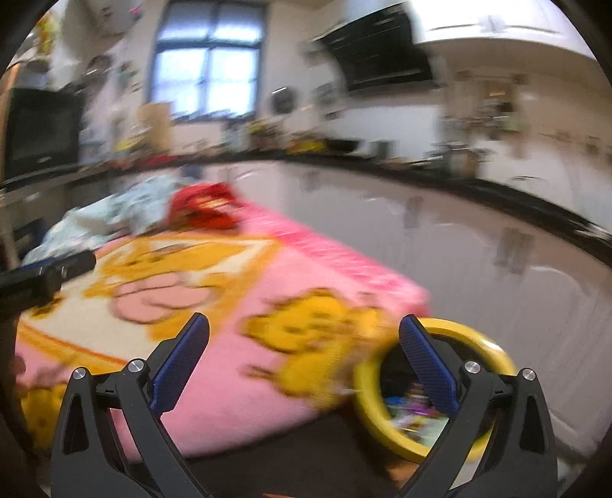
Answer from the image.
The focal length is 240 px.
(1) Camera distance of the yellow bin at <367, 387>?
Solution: Roughly 9.8 inches from the viewpoint.
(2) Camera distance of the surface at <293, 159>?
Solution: Roughly 61.0 inches from the viewpoint.
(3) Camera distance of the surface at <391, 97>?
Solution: Roughly 52.5 inches from the viewpoint.
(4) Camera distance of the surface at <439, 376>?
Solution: Roughly 2.6 inches from the viewpoint.
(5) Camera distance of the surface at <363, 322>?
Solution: Roughly 11.6 inches from the viewpoint.
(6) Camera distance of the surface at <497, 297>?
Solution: Roughly 22.3 inches from the viewpoint.
